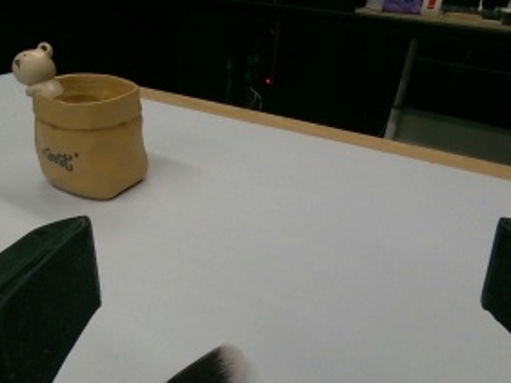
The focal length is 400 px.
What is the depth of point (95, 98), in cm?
32.1
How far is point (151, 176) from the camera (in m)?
0.337
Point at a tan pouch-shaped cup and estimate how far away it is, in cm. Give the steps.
Pixel: (90, 146)
Edge pixels: (35, 142), (140, 131)
Span in the image = sqrt((140 - 35)^2 + (142 - 131)^2) = 106 px
Real span: about 7.8 cm
Distance from the camera = focal length * real span / span in the image = 400 * 7.8 / 106 = 29.4 cm
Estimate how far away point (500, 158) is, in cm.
151.3
